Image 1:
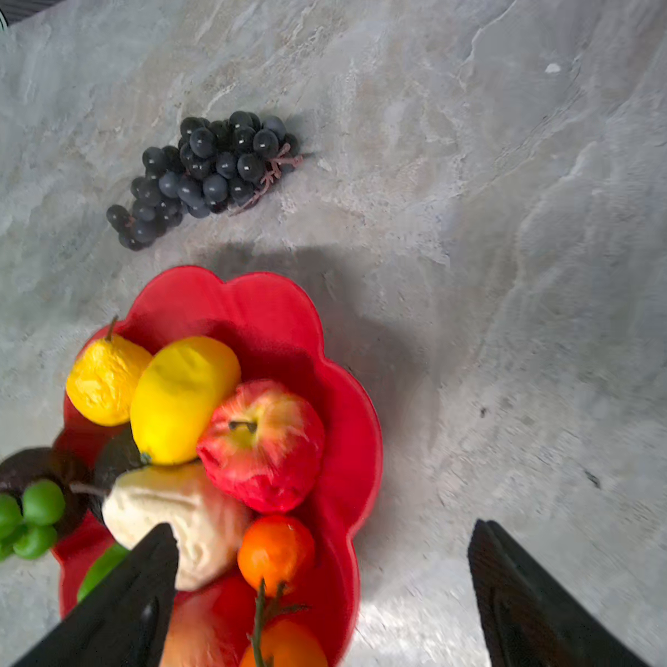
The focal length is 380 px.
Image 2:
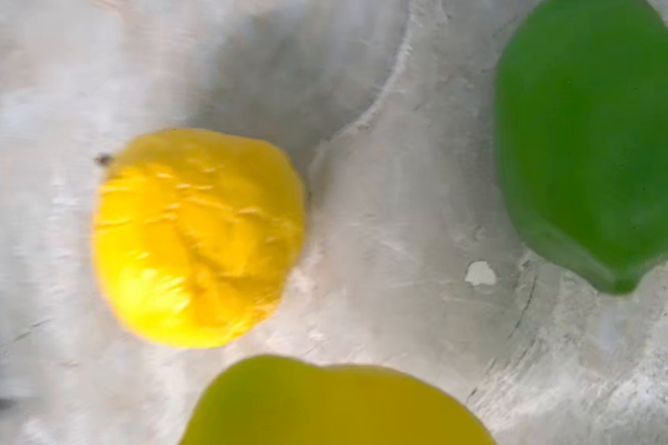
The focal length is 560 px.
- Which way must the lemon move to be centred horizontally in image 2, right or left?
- right
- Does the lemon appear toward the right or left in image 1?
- left
